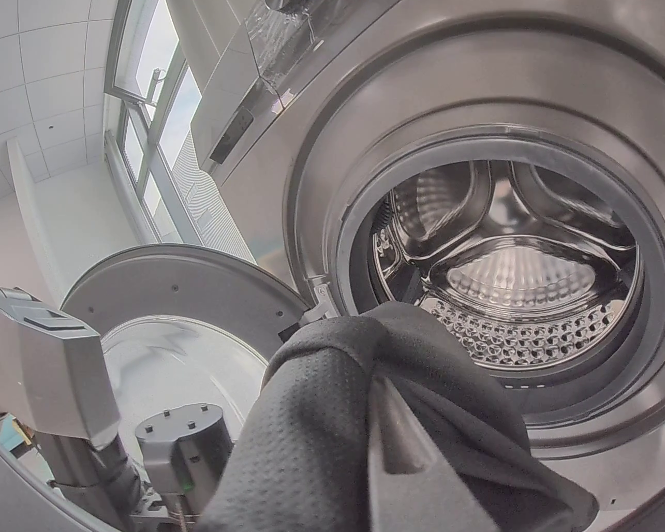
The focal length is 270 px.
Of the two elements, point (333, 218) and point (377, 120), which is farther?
point (333, 218)

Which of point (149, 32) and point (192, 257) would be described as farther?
point (149, 32)

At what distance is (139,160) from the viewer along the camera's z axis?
268.2 cm

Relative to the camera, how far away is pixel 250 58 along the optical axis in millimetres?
215

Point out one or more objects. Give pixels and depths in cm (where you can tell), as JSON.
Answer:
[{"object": "garment", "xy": [317, 443]}, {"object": "drum", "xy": [514, 266], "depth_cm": 45.2}]

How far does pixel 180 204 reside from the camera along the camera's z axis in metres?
2.44

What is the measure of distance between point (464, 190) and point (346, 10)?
377 mm

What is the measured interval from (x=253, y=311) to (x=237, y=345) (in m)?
0.05

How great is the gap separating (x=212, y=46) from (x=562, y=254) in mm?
1425

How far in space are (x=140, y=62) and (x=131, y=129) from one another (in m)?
0.90

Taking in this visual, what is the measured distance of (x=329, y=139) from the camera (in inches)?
8.79

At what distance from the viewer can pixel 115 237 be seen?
3073 mm

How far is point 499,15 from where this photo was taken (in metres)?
0.10

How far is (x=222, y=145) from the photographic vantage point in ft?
1.03

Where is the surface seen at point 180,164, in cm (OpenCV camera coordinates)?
(-141.4, -88.8, 216.9)

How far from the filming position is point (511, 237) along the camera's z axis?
42.4 cm

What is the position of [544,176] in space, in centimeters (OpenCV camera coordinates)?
(33.5, -13.2, 33.5)
